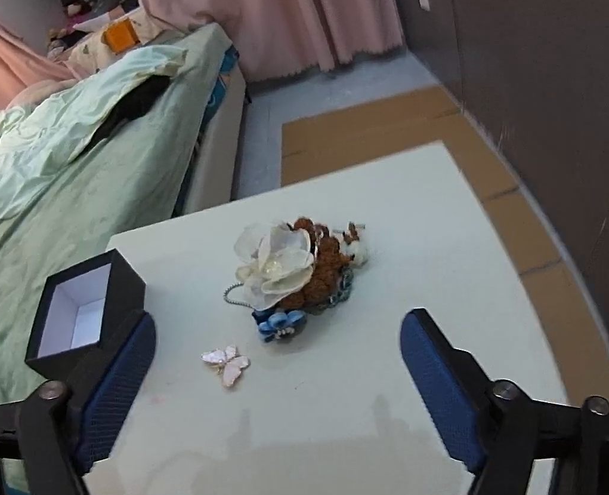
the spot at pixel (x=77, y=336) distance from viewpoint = 34 cm
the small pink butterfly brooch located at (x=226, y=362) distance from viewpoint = 29 cm
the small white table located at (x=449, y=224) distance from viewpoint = 31 cm
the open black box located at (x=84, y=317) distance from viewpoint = 36 cm
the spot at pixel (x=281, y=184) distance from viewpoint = 117 cm
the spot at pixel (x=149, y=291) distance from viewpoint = 37 cm
